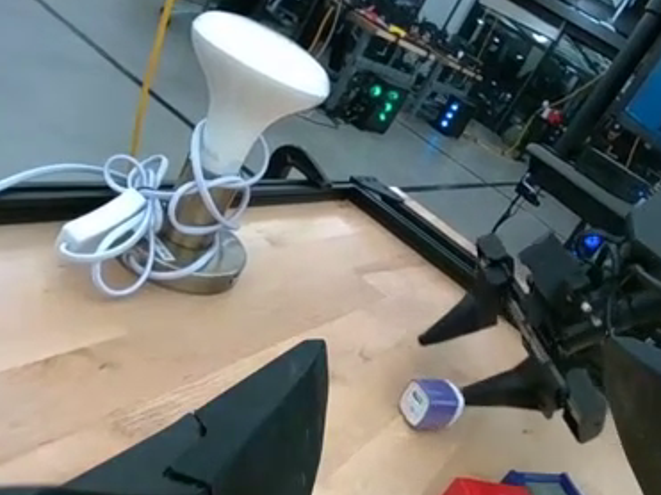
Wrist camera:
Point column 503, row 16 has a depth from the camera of 486cm.
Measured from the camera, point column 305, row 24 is 447cm away.
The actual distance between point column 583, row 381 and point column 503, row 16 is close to 512cm.
